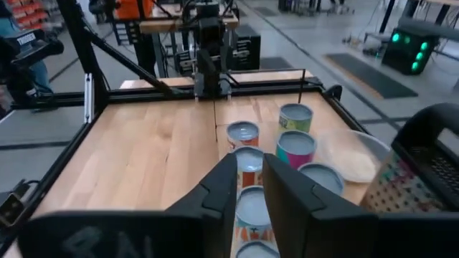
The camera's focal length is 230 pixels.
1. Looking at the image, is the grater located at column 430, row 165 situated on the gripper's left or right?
Right, as far as I can tell.
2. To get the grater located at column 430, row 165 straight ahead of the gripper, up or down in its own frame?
Shift down.
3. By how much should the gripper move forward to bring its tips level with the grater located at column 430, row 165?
12.7cm ahead.
